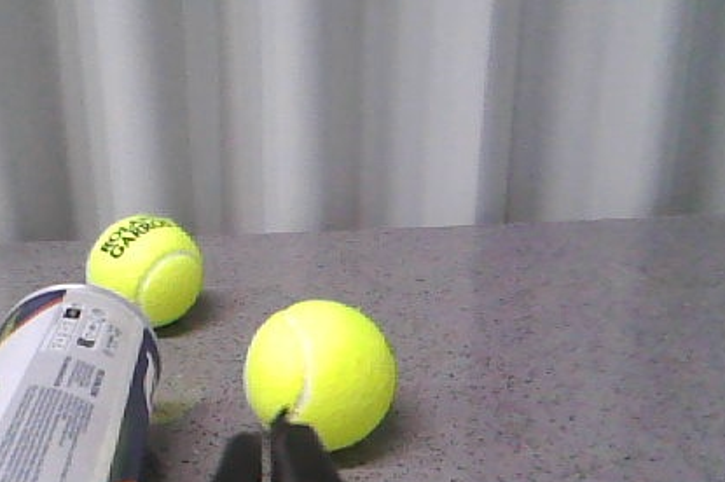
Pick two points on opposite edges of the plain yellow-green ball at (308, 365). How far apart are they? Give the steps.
Physical size: about 6.7 cm
Opposite edges: (250, 342), (393, 399)
Size in the image = sqrt((393 - 250)^2 + (399 - 342)^2) = 154 px
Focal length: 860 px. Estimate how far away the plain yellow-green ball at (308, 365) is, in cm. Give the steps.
Depth = focal length * physical size / size in the image = 860 * 6.7 / 154 = 37.4 cm
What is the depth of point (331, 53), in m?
0.65
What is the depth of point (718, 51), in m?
0.67
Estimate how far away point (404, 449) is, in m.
0.39
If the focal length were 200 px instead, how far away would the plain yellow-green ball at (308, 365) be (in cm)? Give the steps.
Depth = focal length * physical size / size in the image = 200 * 6.7 / 154 = 8.7 cm
